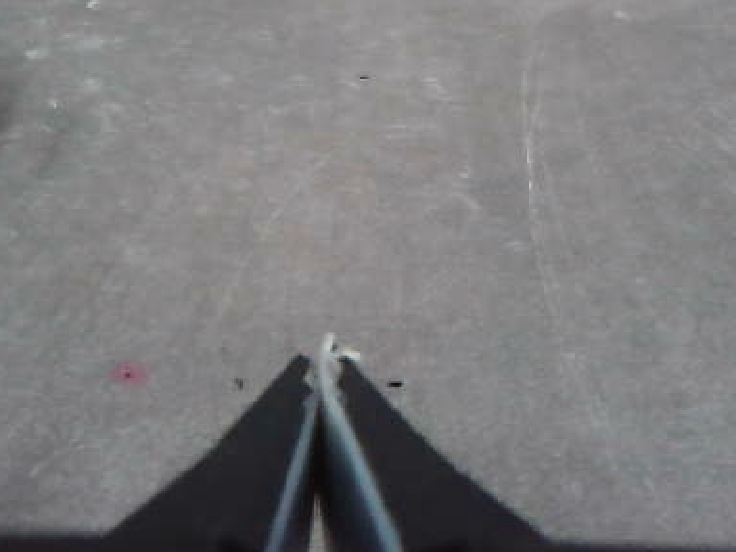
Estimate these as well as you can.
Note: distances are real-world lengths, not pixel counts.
[INFO] the point at 531,447 / the point at 33,503 distance: 0.15 m
[INFO] the point at 33,503 distance to camera: 0.25 m
[INFO] camera proximity the point at 643,533 vs the point at 497,142: the point at 643,533
[INFO] which nearer the point at 712,349 or the point at 531,447: the point at 531,447
